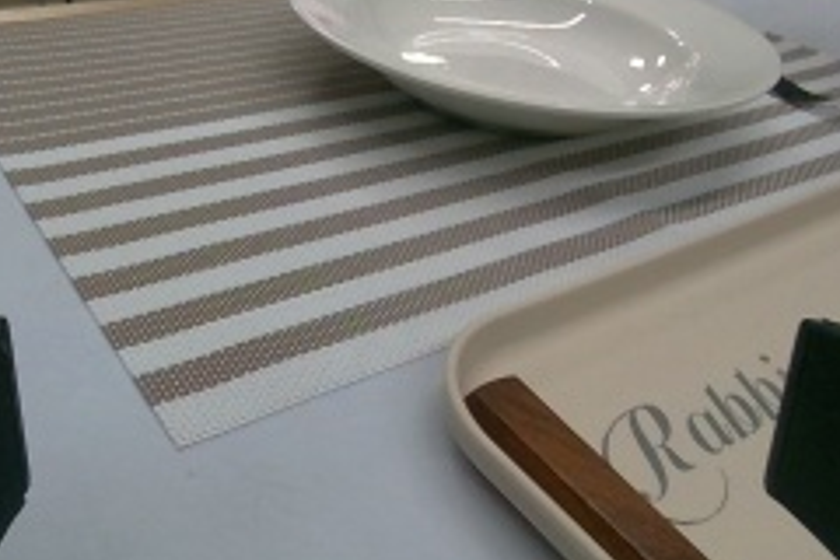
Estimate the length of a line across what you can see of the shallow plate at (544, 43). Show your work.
Real size ≈ 19.4 cm
Edge pixels: (295, 9), (776, 78)
Size in the image = √((776 − 295)² + (78 − 9)²) = 486 px
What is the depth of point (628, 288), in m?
0.226
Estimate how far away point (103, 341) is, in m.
0.201
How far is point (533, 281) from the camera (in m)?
0.239
